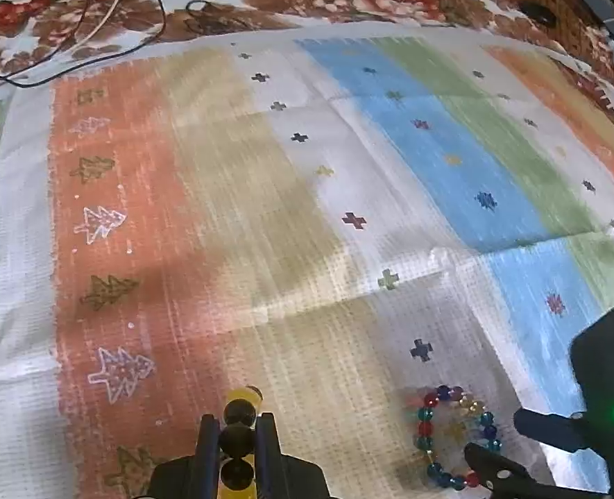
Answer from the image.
[INFO] d(the striped cloth located at (159, 159), the spot at pixel (104, 471)): 10.4 inches
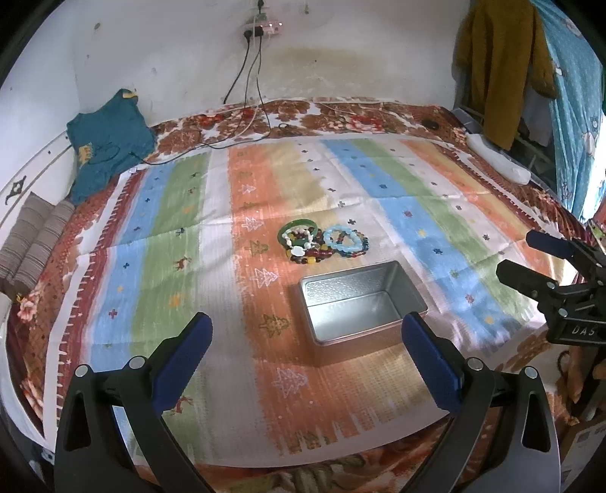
[INFO] d(the striped cloth located at (435, 212), the rectangular metal tin located at (361, 303)): 13.3 inches
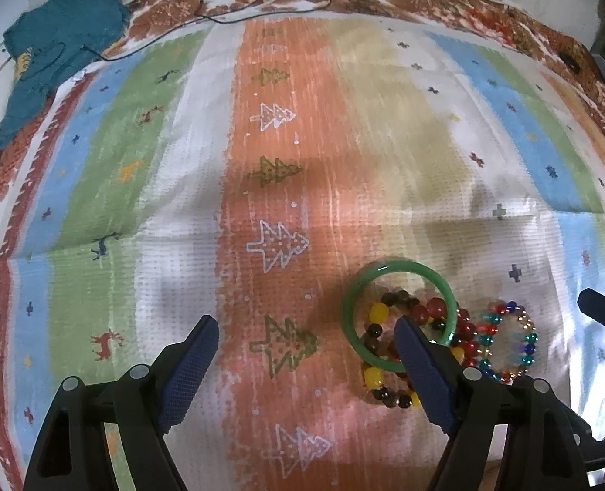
[INFO] d(the spot at pixel (271, 252), the spot at pixel (275, 85)): 7.4 inches
